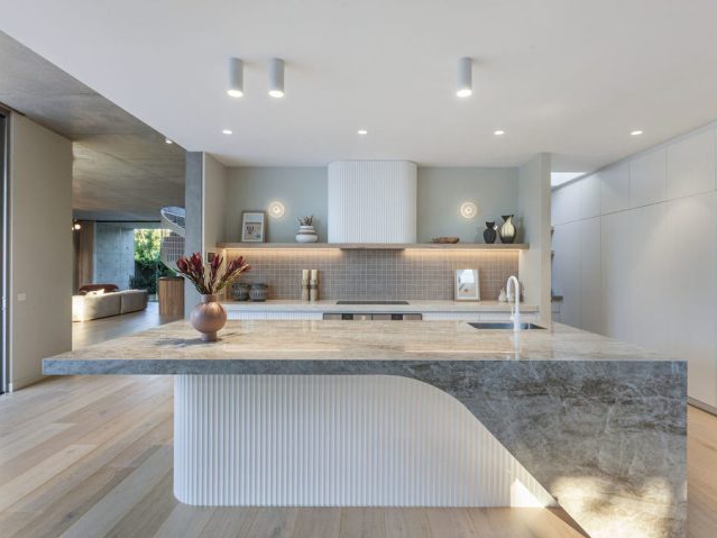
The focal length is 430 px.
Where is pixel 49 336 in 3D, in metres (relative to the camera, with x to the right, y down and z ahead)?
(-3.34, 0.73, 4.69)

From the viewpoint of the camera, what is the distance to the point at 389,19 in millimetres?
2037

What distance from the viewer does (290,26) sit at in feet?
6.90

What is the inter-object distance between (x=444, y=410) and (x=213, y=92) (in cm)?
250

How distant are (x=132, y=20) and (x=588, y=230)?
16.9 ft

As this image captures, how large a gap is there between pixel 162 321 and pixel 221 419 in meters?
8.07

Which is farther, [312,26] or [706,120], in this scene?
[706,120]

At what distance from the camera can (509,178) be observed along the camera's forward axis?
4904mm

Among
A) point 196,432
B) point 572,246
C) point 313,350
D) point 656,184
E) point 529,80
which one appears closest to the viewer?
point 313,350

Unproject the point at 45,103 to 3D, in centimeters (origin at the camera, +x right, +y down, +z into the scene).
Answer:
(-282, -149, 391)

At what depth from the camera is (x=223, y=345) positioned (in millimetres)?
2016

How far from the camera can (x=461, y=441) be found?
7.22ft

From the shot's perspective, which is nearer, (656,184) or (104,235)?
(656,184)

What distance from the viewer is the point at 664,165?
156 inches

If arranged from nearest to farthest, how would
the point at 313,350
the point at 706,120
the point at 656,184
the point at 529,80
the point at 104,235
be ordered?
the point at 313,350
the point at 529,80
the point at 706,120
the point at 656,184
the point at 104,235

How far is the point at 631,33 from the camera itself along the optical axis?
2.11 meters

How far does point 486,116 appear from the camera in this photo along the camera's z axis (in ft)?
10.8

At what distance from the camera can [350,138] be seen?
12.7ft

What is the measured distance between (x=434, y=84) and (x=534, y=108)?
89cm

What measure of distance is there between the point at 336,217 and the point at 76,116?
272 cm

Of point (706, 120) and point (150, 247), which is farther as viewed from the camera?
point (150, 247)

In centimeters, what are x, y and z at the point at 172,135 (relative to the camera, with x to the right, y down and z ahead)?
(-167, -120, 386)

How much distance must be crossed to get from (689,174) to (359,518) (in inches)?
153
